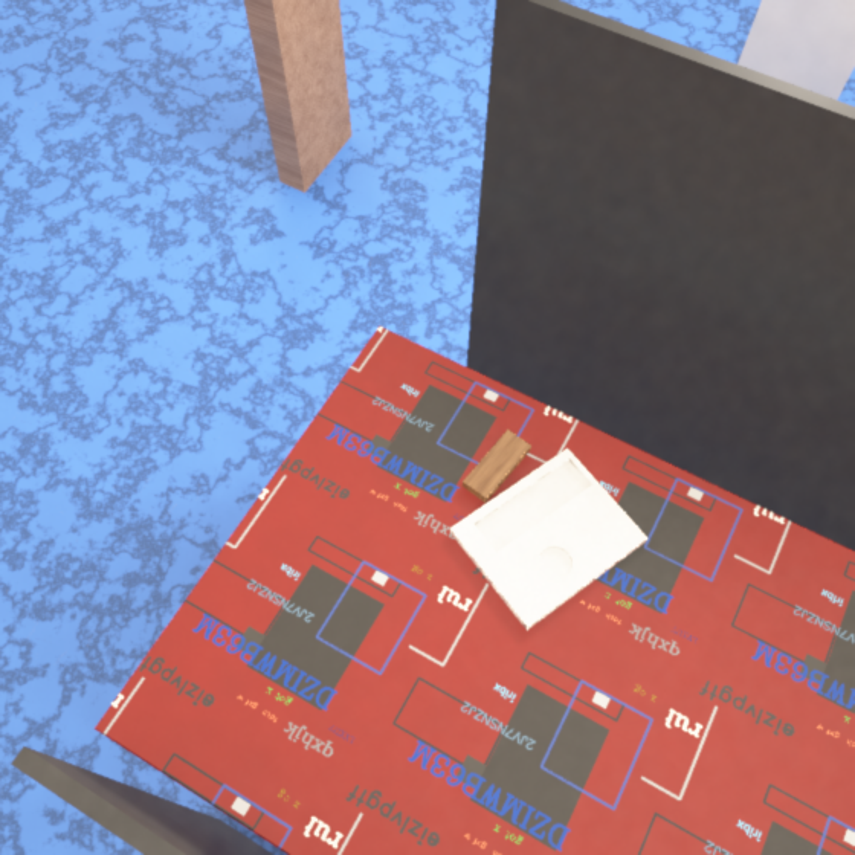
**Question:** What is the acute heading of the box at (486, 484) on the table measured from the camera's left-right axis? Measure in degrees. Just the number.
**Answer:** 51

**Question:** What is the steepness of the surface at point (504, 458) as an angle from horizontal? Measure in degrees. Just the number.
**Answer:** 1

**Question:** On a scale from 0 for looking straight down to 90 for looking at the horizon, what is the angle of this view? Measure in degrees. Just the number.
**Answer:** 28

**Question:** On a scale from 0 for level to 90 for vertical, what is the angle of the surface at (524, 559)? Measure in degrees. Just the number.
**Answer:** 0

